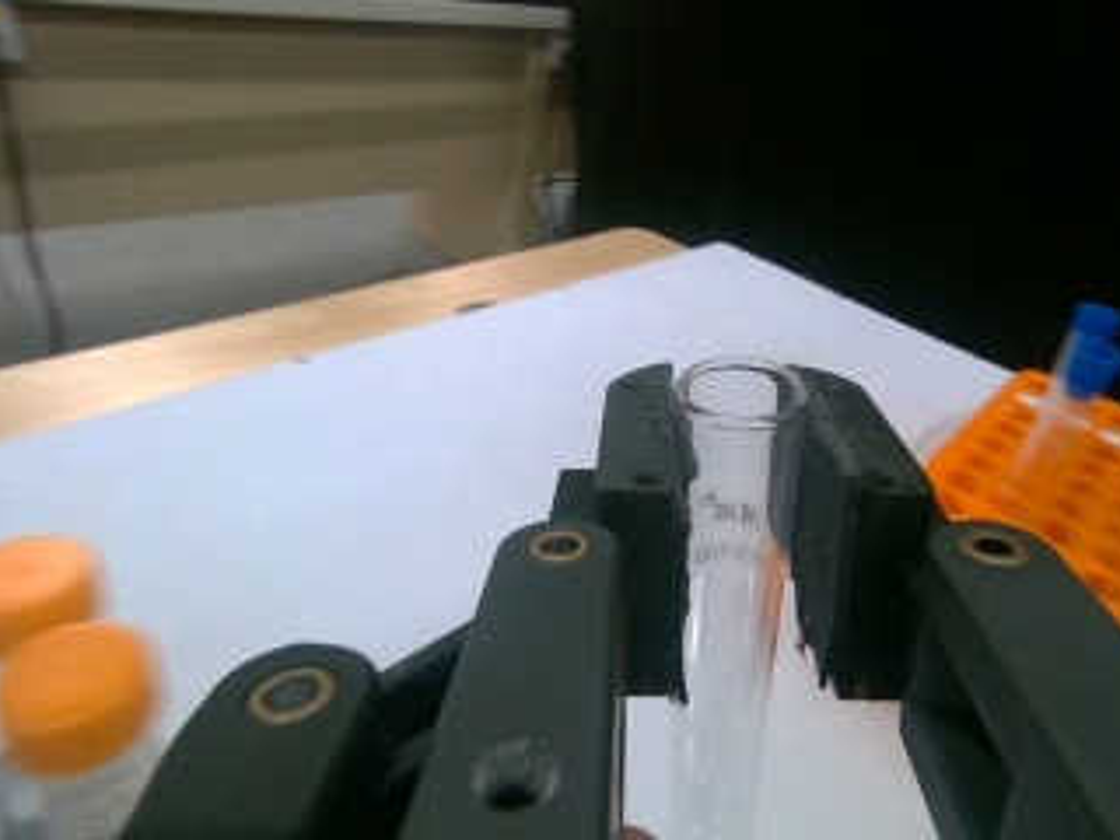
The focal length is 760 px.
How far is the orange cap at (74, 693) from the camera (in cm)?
11.7
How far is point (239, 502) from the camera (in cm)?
32.8
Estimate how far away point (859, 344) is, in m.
0.557
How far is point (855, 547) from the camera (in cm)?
8.1
